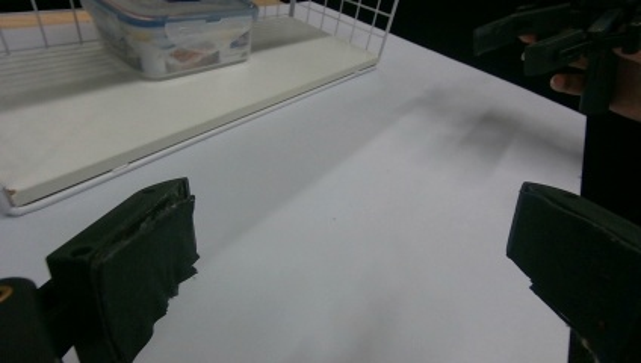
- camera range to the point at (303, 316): 15.8 cm
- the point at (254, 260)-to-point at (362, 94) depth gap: 18.4 cm
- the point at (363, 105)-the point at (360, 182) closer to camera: The point at (360, 182)
